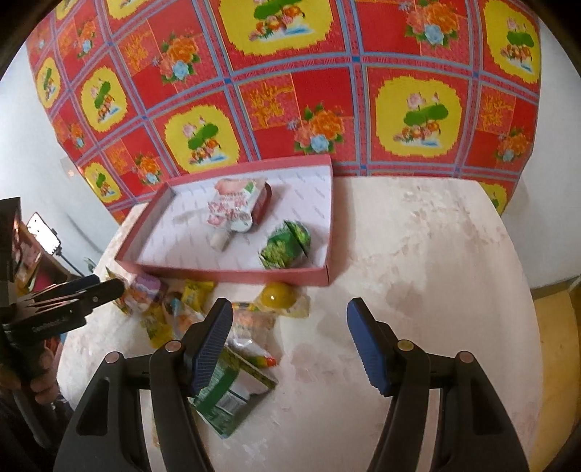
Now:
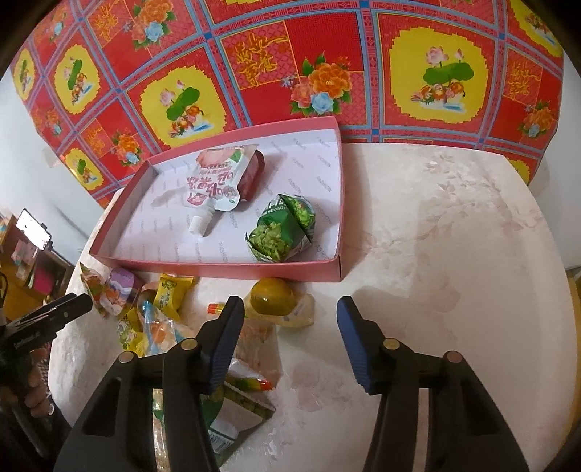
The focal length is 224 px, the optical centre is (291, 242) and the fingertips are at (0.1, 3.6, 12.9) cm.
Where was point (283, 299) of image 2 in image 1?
[286, 297]
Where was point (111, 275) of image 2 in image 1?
[137, 279]
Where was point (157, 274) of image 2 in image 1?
[181, 279]
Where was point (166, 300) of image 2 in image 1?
[192, 298]
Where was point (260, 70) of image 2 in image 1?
[270, 114]
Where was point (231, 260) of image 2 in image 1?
[245, 269]
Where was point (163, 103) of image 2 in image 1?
[185, 134]
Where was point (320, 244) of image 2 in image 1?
[313, 258]
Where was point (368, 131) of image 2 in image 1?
[357, 167]
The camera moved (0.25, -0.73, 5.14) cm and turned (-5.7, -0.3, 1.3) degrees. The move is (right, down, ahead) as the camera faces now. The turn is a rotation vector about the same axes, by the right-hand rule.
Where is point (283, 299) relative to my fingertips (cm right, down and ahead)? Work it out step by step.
Same point in image 1: (286, 297)
Lens distortion: small
Without the rotation = (286, 297) rotated by (5.7, 0.3, -1.3) degrees = (288, 274)
Shift in y = 274 - 299 = -25 px
Pixels from centre = 274 - 242 = 32 px
Depth = (focal length * move down - pixels from centre * move ahead) / shift = (224 * (-0.73) - 32 * 5.14) / (-25) = (-163.52 - 164.48) / (-25) = -328 / (-25) = 13.1 cm
Right of the camera = (x - centre x) * depth / focal length = (283 - 291) * 13.1 / 224 = -0.5 cm
Down from the camera = (y - centre y) * depth / focal length = (299 - 242) * 13.1 / 224 = 3.3 cm
Offset = (right, down, depth) - fingertips = (-0.5, 3.3, 13.1) - (0.1, 3.6, 12.9) = (-0.6, -0.3, 0.2) cm
Would closing now pinch that exact spot? yes
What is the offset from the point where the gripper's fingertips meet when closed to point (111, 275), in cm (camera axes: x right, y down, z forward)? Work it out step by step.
Same point in image 1: (137, 279)
Lens distortion: too large to triangulate
Estimated depth ≈ 17.7 cm
Right of the camera ≈ -18.9 cm
Down from the camera ≈ 3.5 cm
Offset = (right, down, depth) - fingertips = (-18.9, 3.5, 17.7) - (0.1, 3.6, 12.9) = (-19.0, -0.1, 4.8) cm
Would closing now pinch that exact spot? no
